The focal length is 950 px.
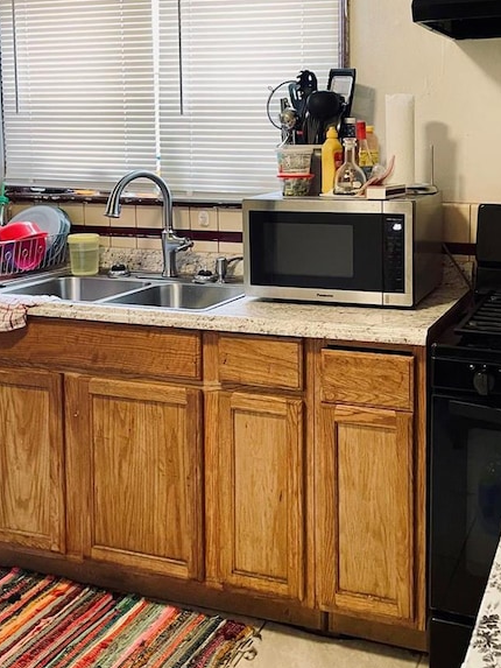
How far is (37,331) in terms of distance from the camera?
274 centimetres

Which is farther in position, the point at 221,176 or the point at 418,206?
the point at 221,176

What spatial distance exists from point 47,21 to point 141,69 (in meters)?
0.41

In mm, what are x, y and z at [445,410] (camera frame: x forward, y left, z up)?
(2175, -450, -177)

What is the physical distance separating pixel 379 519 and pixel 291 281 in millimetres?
689

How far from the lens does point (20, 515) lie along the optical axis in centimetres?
288

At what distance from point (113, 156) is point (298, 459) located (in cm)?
144

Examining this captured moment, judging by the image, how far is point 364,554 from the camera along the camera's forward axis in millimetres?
2413

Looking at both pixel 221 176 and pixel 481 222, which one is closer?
pixel 481 222

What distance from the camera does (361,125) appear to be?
2.65 metres

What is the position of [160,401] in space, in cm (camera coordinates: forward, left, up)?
(261, 25, -18)

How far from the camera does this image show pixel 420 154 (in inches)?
113

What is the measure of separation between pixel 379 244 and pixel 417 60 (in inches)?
28.0

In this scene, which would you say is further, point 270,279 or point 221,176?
point 221,176

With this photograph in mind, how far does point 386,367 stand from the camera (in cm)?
230

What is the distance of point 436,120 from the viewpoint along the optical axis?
284 centimetres

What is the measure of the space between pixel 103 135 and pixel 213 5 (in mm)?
606

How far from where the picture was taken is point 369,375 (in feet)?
7.61

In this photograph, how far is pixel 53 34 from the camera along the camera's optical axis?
133 inches

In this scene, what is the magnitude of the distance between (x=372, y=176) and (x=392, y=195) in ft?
0.76

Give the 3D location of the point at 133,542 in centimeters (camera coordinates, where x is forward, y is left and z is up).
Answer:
(271, 33, -59)
